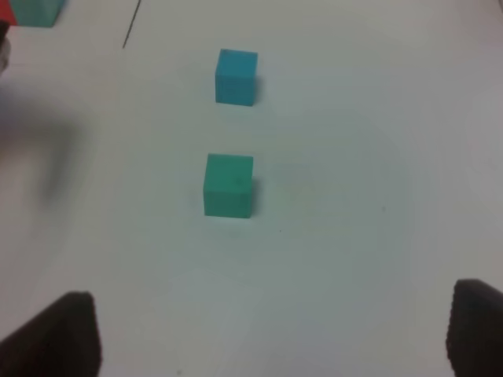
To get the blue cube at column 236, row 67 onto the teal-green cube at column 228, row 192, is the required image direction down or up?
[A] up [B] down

B

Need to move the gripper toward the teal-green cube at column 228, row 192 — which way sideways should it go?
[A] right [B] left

B

